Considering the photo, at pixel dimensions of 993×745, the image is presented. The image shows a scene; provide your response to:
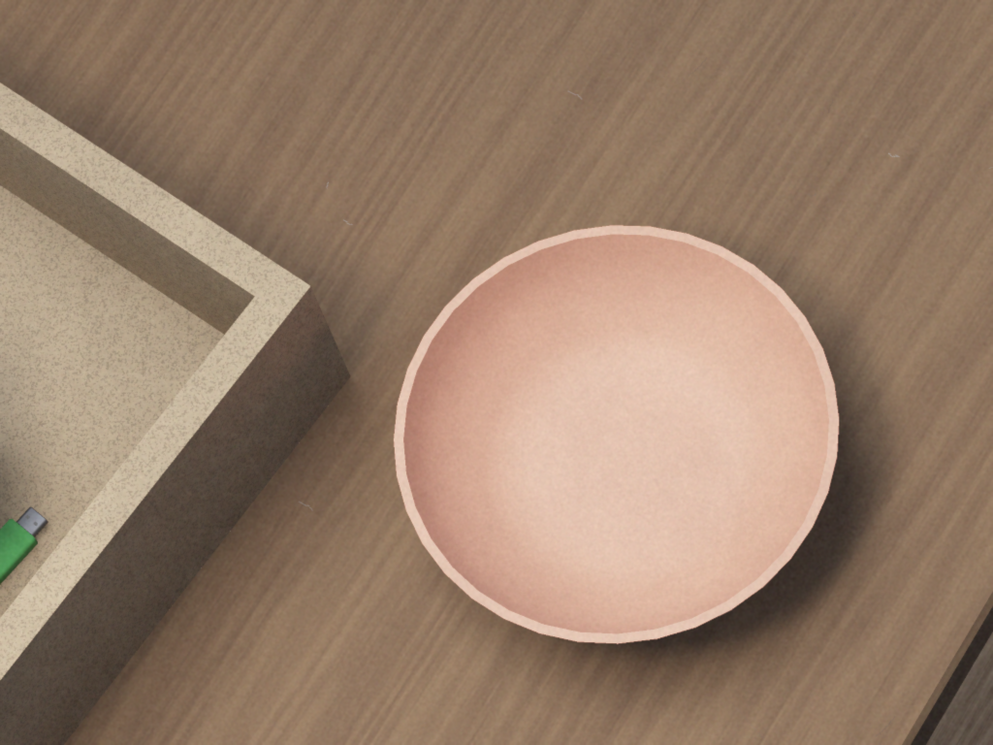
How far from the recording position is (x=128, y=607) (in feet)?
3.747

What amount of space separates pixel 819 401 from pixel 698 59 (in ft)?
0.470

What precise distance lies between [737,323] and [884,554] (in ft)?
0.282

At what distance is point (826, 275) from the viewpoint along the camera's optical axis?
1185mm

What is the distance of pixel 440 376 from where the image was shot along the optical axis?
1161 millimetres

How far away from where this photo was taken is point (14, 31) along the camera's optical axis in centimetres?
125.6

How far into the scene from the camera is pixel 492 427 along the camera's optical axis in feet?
3.843

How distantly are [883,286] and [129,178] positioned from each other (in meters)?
0.243

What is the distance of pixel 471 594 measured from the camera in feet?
3.683

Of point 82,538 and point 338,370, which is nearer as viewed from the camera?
point 82,538

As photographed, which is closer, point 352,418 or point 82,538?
point 82,538

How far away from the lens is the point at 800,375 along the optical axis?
114.7cm

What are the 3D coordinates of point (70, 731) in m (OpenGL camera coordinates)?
(-0.134, -0.113, -1.158)

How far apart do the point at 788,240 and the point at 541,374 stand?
9.2 centimetres

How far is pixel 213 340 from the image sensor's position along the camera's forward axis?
1201 mm

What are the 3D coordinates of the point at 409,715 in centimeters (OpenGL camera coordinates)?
(-2.7, -10.7, -114.8)
